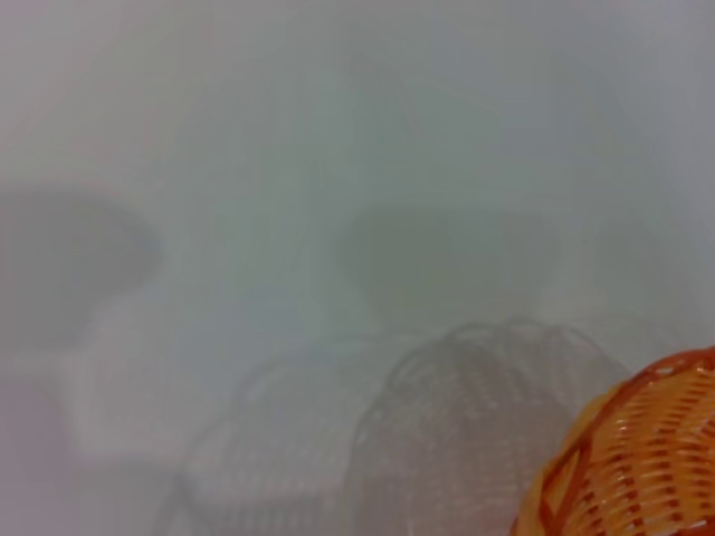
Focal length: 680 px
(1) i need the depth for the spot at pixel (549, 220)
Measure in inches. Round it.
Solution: 13 inches
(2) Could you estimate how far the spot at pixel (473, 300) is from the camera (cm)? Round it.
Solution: 29 centimetres
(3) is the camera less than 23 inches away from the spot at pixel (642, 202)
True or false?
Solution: True
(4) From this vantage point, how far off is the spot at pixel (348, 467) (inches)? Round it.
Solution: 9 inches
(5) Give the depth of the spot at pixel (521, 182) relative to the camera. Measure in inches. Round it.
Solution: 13 inches
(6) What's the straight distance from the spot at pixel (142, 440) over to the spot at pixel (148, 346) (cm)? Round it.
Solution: 3 centimetres
